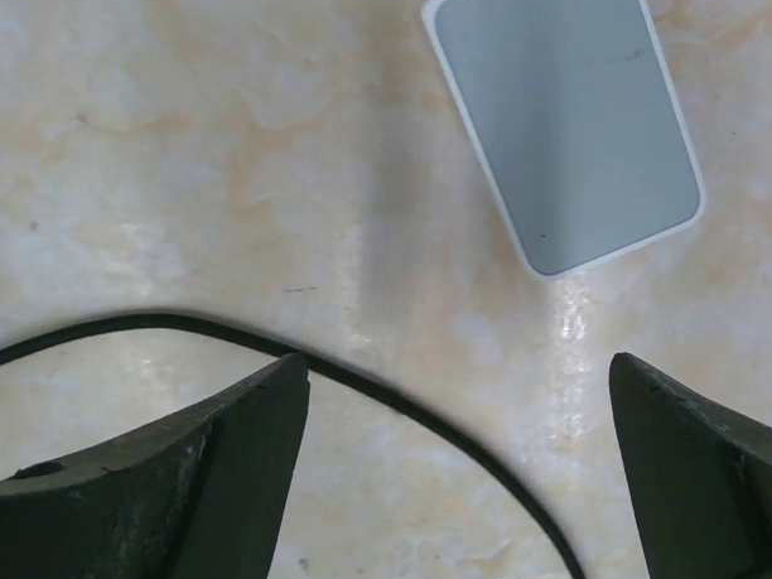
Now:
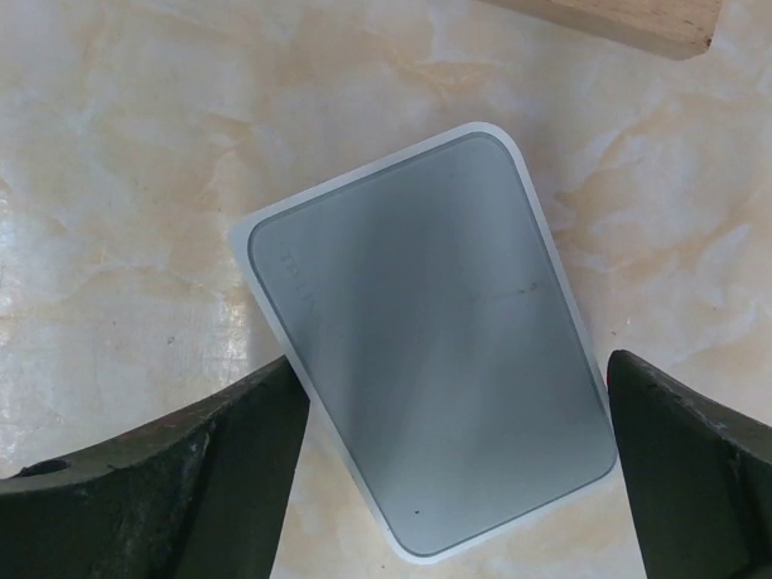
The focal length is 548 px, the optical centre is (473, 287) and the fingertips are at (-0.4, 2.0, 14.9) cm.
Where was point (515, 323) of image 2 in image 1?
[622, 83]
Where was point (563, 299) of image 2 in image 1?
[659, 69]
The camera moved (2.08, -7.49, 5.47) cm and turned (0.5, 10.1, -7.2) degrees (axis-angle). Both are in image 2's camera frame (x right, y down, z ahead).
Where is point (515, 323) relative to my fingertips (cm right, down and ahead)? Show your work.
Match in image 1: (622, 83)
Lens distortion: small
Without the rotation = (622, 83) rotated by (-0.5, -10.1, 7.2) degrees = (545, 109)
Parallax in y = 109 - 323 = -214 px
Pixels from centre = 109 - 287 = -178 px
Depth = (focal length * move down - pixels from centre * move ahead) / parallax = (548 * (-7.49) - (-178) * 5.47) / (-214) = (-4104.52 - (-973.66)) / (-214) = -3130.86 / (-214) = 14.6 cm
Right of the camera = (x - centre x) * depth / focal length = (515 - 473) * 14.6 / 548 = 1.1 cm
Down from the camera = (y - centre y) * depth / focal length = (323 - 287) * 14.6 / 548 = 1.0 cm
From the fingertips = (right, down, depth) - fingertips = (1.1, 1.0, 14.6) - (-0.4, 2.0, 14.9) = (1.5, -1.0, -0.3) cm
Is that point where the fingertips would close? maybe
